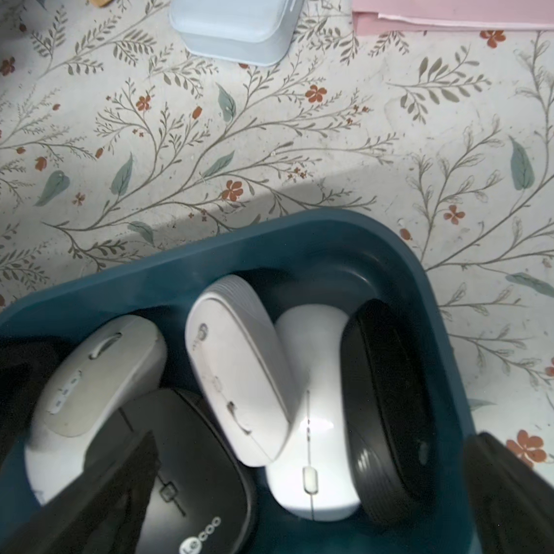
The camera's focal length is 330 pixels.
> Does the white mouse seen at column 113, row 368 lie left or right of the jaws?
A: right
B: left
B
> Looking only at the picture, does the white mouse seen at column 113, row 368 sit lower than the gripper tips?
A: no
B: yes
A
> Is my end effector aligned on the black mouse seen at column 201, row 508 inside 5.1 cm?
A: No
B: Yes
A
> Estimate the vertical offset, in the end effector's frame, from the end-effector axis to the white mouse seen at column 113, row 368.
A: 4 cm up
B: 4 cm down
B
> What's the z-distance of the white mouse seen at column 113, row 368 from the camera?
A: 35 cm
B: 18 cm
B
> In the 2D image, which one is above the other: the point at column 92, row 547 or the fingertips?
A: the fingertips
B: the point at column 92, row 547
A
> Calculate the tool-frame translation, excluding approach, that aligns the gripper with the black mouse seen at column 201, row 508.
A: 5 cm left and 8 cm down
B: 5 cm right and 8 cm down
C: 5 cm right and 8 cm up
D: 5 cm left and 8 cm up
A
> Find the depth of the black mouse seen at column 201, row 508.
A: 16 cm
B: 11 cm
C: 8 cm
A
